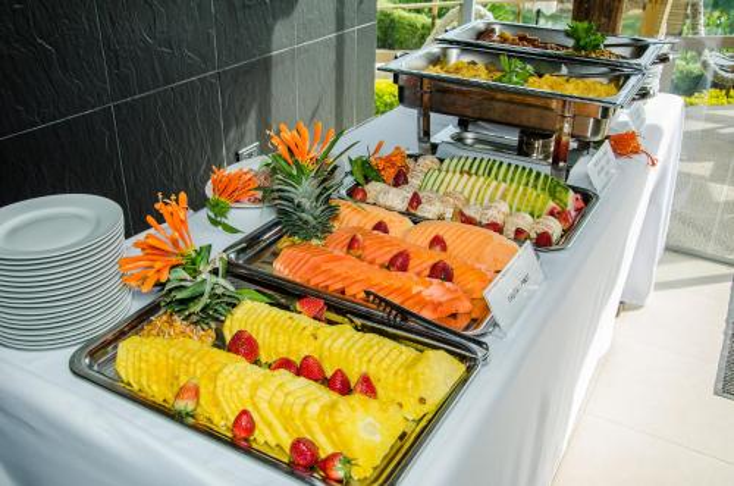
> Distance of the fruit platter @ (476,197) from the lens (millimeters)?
~1984 mm
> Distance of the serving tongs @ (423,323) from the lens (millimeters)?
~1574 mm
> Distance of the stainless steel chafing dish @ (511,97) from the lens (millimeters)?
~2110 mm
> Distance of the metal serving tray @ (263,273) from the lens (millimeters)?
~1689 mm
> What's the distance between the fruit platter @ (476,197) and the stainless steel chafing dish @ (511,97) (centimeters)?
~26.1 cm
